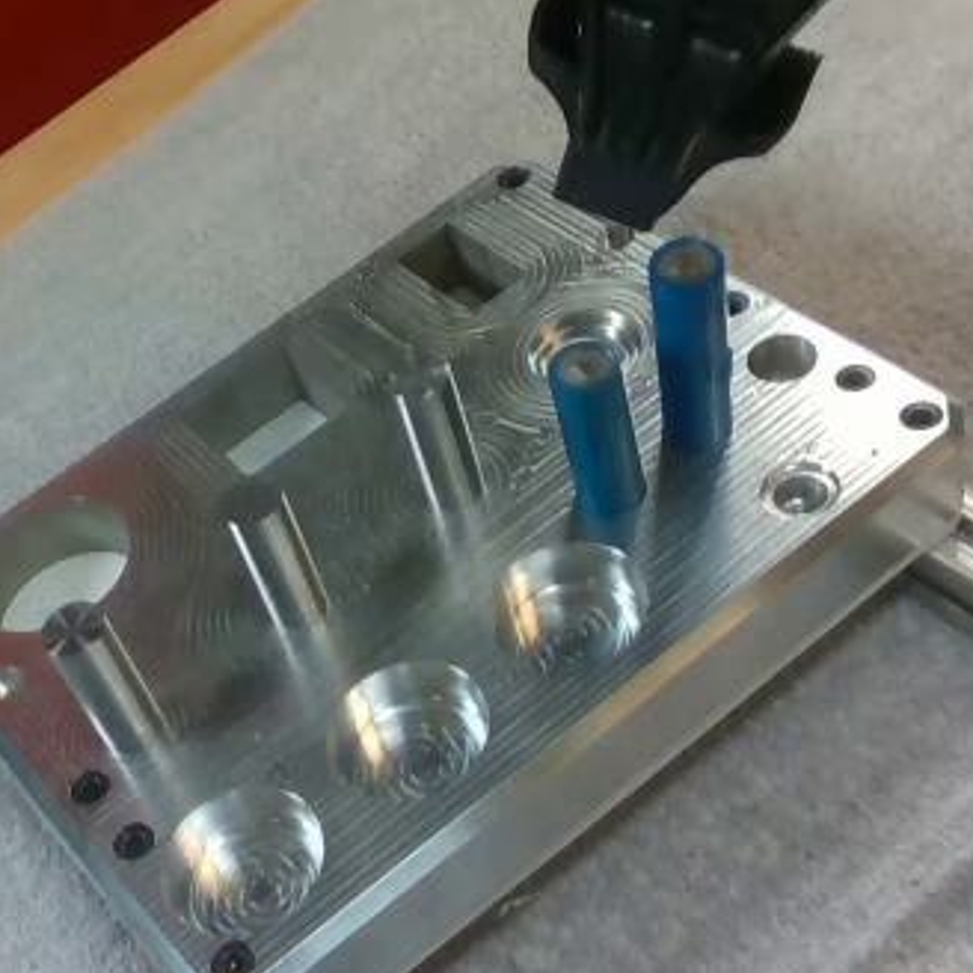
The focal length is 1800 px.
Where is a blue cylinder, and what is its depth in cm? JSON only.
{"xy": [683, 271], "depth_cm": 42.2}
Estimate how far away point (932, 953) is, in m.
0.419
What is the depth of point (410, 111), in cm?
67.3
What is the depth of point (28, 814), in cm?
51.1
